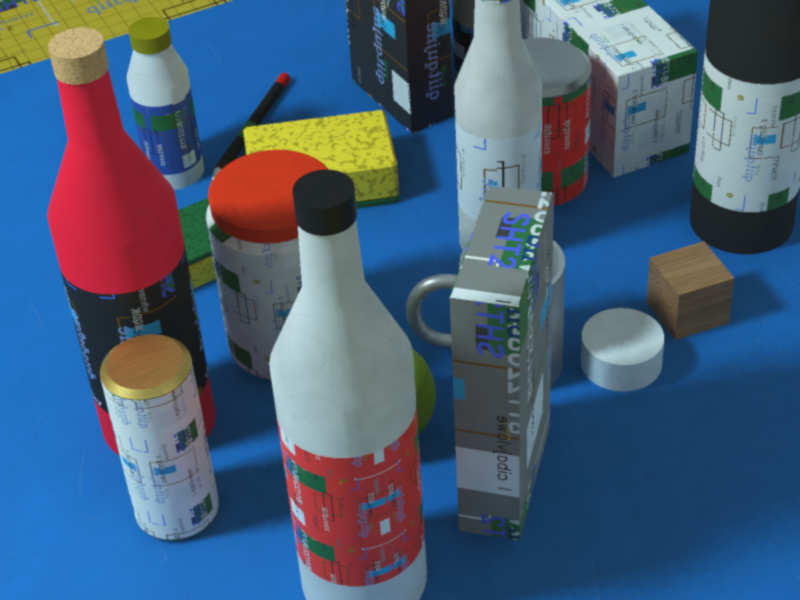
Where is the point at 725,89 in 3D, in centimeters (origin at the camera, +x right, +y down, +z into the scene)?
(22.0, -14.2, 109.4)

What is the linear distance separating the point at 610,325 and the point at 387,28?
322 mm

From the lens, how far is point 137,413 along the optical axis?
0.928 metres

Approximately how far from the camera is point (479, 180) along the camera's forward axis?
3.718 feet

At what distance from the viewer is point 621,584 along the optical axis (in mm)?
968

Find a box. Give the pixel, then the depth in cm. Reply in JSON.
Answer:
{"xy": [502, 359], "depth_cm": 89.2}

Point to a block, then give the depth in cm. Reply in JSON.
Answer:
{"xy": [689, 290], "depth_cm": 109.2}

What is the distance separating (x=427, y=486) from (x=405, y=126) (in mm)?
379

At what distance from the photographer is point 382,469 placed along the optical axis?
86.6 centimetres

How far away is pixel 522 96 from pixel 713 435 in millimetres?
258

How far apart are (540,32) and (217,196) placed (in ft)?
1.219

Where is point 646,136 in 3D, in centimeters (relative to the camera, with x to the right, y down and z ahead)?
(18.8, -12.5, 123.7)

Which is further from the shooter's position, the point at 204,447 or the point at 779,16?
the point at 779,16

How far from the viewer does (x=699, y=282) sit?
1.097 m

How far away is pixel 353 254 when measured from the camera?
2.609 feet

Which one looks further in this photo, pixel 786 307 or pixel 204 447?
pixel 786 307

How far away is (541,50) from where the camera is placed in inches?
46.82

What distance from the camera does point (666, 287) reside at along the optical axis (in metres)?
1.105

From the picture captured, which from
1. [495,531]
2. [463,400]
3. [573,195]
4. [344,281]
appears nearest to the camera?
[344,281]
